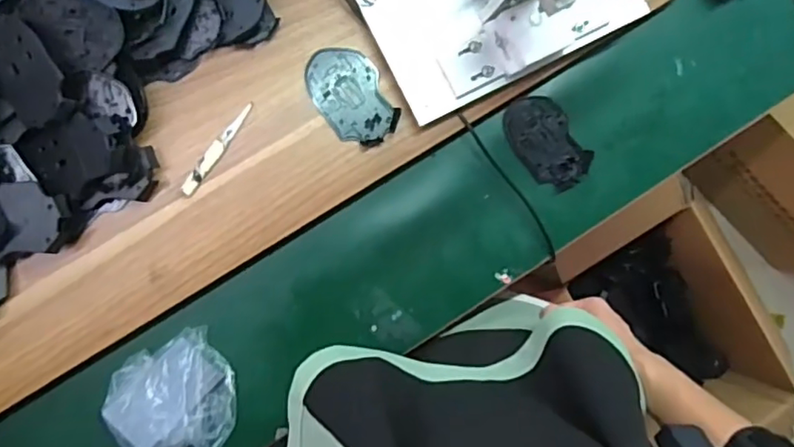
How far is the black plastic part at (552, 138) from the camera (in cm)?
69.5
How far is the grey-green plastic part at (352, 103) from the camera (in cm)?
64.8
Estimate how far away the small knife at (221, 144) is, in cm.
62.3
